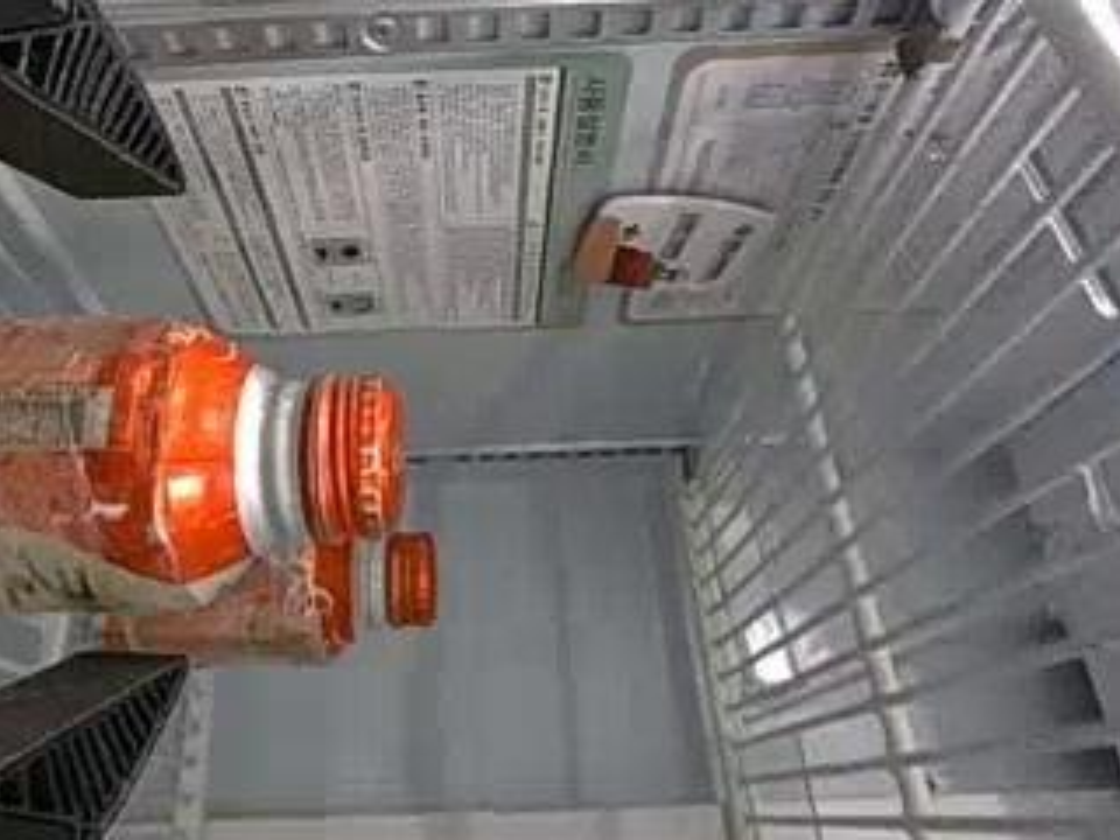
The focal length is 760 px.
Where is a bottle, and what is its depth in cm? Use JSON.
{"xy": [82, 460], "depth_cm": 14.1}
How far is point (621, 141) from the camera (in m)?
0.248
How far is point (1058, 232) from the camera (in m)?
0.167
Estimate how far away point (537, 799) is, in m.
0.405
